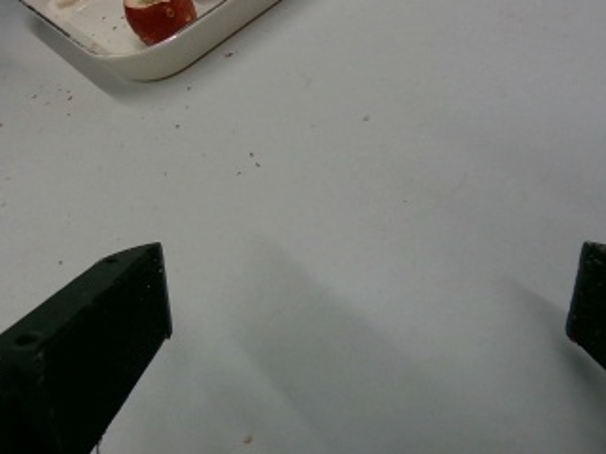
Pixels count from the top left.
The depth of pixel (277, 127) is 15.9 centimetres.
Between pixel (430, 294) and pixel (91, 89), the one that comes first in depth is pixel (430, 294).
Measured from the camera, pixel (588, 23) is 15.4 centimetres away.
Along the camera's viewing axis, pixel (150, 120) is 17.8 centimetres out.
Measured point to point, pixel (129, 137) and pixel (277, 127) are 6.4 centimetres apart.
